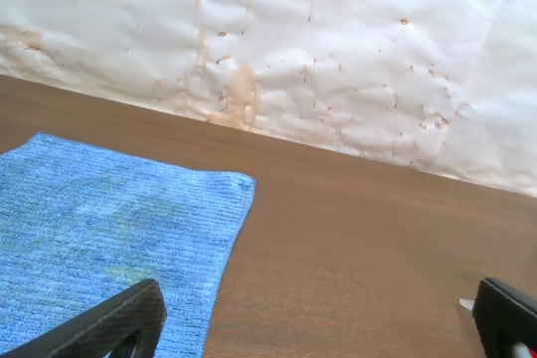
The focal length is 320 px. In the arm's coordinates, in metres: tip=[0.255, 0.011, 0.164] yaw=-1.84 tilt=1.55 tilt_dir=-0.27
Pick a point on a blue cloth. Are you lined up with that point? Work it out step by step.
Blue cloth: at (115, 218)
Spot straight below the gripper: below the picture
Gap right in the picture ~ -0.179 m
Gap up in the picture ~ 0.190 m
Picture right, in the arm's axes = (cos(yaw), sin(yaw)) = (cos(-1.84), sin(-1.84)) = (-0.266, -0.964)
Picture up, in the arm's axes = (-sin(yaw), cos(yaw)) = (0.964, -0.266)
Move = gap right * picture right + gap up * picture up = -0.179 * (-0.266, -0.964) + 0.190 * (0.964, -0.266) = (0.231, 0.122) m
Goal = tip + move = (0.255, 0.011) + (0.231, 0.122) = (0.486, 0.133) m
Length of the move = sqrt(0.231**2 + 0.122**2) = 0.261 m
Lined up (within 0.02 m)? 0.261 >= 0.02, so no
